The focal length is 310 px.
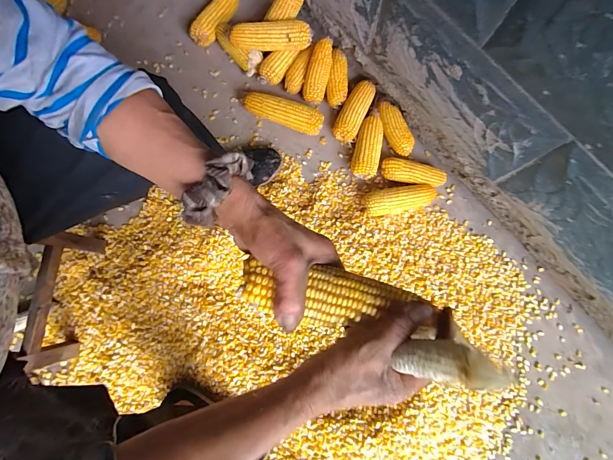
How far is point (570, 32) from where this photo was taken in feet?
1.268

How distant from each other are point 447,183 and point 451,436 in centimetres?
55.8

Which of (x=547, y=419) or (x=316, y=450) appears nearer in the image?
(x=316, y=450)

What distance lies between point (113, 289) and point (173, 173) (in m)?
0.532

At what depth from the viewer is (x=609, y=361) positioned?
2.342 feet

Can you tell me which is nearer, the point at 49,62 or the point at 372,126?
the point at 49,62

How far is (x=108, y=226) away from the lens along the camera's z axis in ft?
2.429

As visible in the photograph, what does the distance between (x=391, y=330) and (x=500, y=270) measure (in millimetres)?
638

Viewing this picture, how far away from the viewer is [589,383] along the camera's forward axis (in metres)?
0.709

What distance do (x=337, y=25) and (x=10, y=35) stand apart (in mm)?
680

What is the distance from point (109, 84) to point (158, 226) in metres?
0.532

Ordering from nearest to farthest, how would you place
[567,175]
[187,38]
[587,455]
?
[567,175]
[587,455]
[187,38]

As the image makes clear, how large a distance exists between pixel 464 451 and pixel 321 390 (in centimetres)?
62.3

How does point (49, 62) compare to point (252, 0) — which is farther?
point (252, 0)

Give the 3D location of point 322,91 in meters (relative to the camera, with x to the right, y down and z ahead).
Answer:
(0.039, -0.339, 0.772)

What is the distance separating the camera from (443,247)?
74.9 centimetres

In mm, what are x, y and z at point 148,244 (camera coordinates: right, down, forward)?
(-359, 34, 715)

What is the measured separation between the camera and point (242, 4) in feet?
3.068

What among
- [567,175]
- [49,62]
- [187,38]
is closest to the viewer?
[49,62]

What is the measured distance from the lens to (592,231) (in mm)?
536

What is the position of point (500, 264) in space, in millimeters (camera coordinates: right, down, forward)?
(462, 83, 750)

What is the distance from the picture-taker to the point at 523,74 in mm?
463

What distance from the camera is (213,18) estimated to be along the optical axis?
31.31 inches
